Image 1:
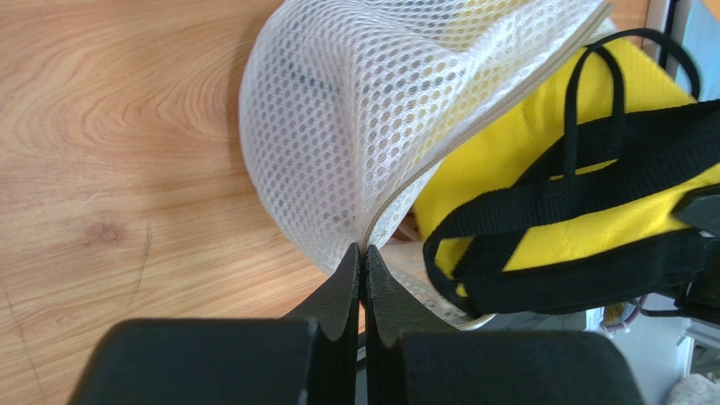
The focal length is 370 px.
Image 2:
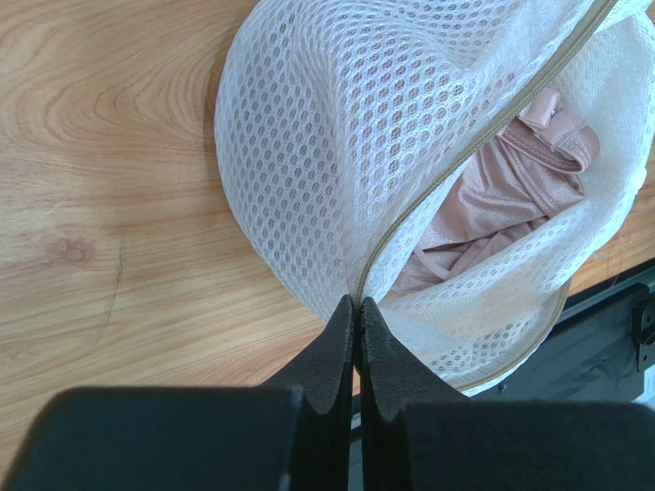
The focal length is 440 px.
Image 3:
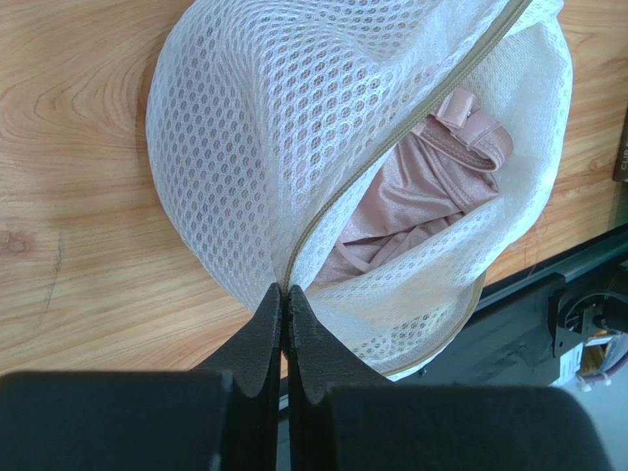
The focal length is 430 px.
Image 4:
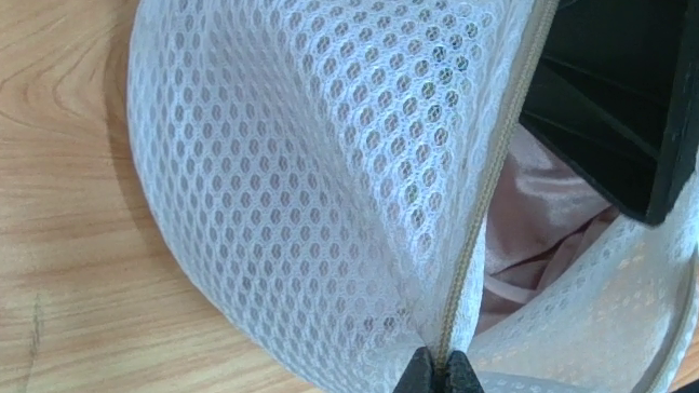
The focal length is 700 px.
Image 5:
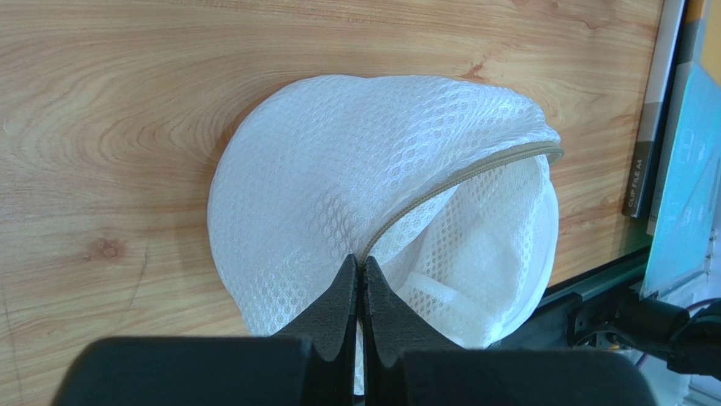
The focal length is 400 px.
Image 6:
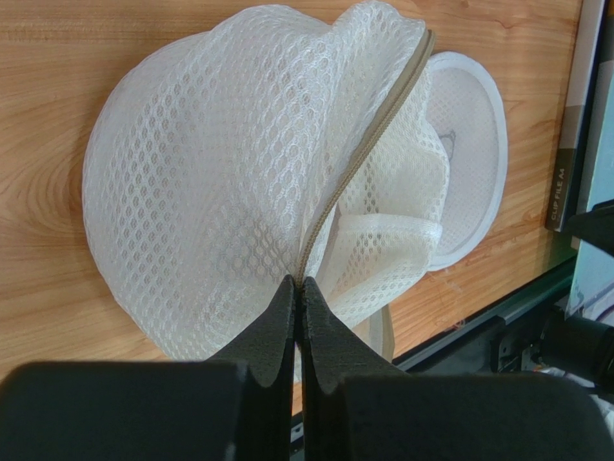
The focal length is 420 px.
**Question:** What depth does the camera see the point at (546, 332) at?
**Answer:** 455 millimeters

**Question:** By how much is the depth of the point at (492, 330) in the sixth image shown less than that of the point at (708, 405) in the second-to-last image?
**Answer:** 243 millimeters

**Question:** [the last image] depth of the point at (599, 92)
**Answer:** 407 millimeters

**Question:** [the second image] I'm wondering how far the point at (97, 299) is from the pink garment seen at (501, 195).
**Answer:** 181 millimeters

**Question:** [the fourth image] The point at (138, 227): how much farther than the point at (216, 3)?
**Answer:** 37 millimeters

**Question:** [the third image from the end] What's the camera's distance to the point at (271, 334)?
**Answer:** 173 millimeters

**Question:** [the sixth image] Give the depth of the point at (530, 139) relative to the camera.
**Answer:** 398 millimeters

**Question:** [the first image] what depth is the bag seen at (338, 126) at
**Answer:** 147 millimeters

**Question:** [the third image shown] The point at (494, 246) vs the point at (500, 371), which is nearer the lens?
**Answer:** the point at (494, 246)

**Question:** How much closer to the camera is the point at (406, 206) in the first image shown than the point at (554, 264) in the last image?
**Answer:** 341 millimeters

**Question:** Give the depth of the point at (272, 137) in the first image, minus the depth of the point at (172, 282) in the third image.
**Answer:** -42 millimeters

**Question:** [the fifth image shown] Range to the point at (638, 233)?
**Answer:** 485 millimeters

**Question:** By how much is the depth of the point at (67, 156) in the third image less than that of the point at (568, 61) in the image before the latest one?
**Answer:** 188 millimeters

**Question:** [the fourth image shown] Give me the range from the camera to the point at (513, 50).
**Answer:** 136 millimeters

